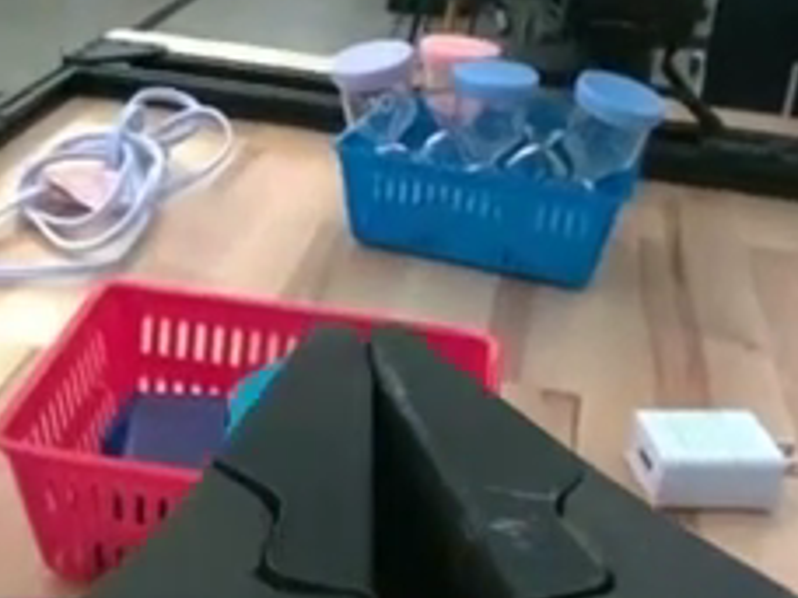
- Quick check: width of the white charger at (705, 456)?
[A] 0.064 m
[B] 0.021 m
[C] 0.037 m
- [C]
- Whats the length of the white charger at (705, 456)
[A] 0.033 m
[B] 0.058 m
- [B]
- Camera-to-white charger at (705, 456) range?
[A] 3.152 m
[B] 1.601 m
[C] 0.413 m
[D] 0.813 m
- [C]
